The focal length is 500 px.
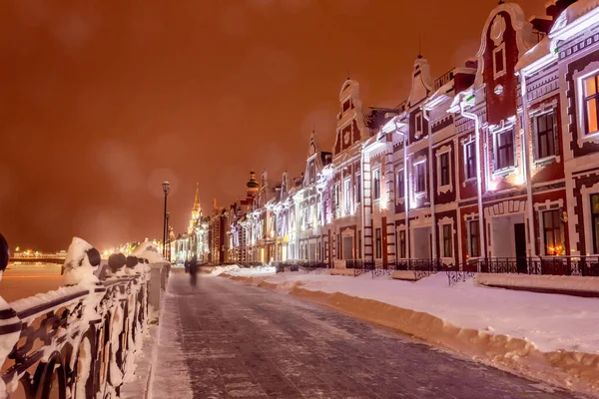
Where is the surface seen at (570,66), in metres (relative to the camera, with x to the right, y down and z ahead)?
(9.25, -4.55, 17.05)

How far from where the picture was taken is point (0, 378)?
67.4 inches

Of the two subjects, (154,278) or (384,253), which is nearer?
(154,278)

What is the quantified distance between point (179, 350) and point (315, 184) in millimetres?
36824

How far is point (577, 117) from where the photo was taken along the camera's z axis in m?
16.8

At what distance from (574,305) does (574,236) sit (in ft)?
14.3

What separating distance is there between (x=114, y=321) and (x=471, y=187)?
68.6 ft

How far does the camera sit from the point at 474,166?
2333 centimetres

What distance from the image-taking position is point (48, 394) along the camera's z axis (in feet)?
7.71

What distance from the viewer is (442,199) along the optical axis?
25.8 metres

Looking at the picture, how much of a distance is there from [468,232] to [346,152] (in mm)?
15962

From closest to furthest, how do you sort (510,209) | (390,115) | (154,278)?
1. (154,278)
2. (510,209)
3. (390,115)

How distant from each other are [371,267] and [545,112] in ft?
53.5

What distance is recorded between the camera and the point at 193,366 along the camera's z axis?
8195 millimetres

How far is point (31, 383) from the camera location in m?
2.20

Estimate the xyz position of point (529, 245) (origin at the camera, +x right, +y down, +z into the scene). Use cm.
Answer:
(875, 177, 1898)

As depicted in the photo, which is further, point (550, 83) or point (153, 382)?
point (550, 83)

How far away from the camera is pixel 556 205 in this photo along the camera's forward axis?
18.0 meters

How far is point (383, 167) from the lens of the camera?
32.0m

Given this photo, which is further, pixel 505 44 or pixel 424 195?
pixel 424 195

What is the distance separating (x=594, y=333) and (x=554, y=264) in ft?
27.7

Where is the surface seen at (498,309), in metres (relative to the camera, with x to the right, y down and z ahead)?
(5.31, 2.94, 13.30)

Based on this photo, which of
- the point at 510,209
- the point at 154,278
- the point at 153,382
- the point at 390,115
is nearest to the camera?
the point at 153,382
